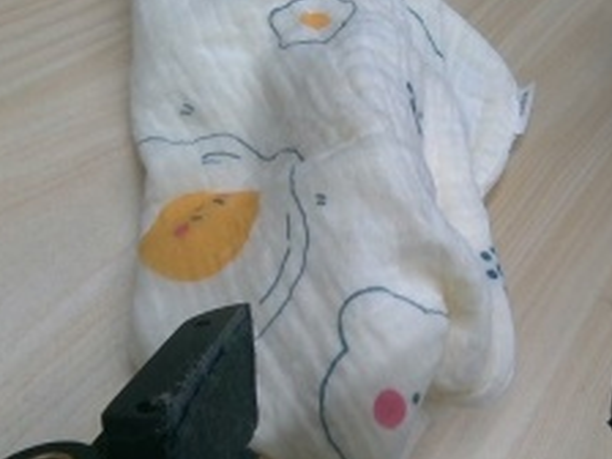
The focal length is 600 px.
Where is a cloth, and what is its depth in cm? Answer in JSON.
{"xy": [331, 107], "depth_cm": 15.4}
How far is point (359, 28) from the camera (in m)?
0.172
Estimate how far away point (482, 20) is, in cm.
28.0
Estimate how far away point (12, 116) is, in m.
0.171
